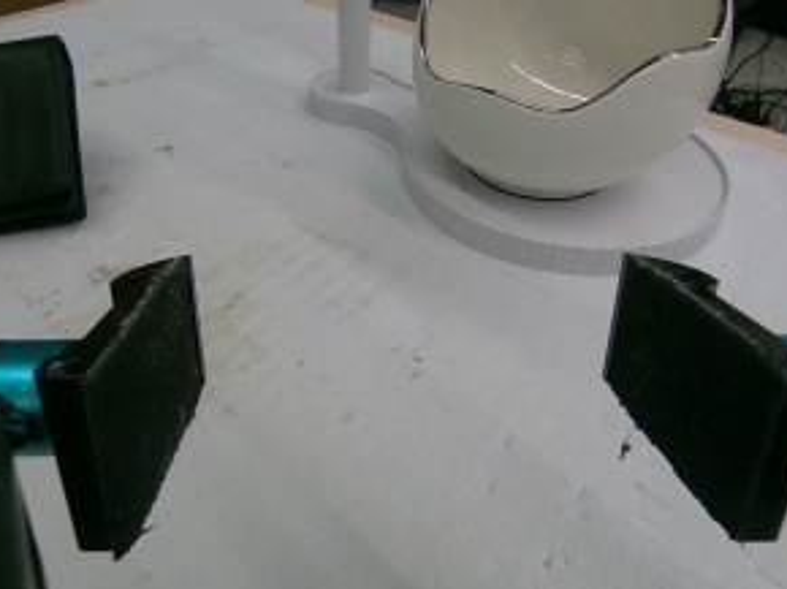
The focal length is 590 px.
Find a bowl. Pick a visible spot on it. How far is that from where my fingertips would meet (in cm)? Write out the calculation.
Where the fingertips would meet: pixel (403, 370), depth ≈ 11.2 cm
Bowl: pixel (568, 85), depth ≈ 31.2 cm
Forward = object depth - fingertip depth = 31.2 - 11.2 = 20.0 cm
Right of the fingertips ≈ 10.4 cm
Down from the fingertips ≈ -13.7 cm
Total distance = √(forward² + right² + down²) = √(20.0² + 10.4² + (-13.7)²) = 26.4 cm
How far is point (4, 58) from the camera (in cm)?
33.0
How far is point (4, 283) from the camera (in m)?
0.261
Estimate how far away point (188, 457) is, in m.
0.192
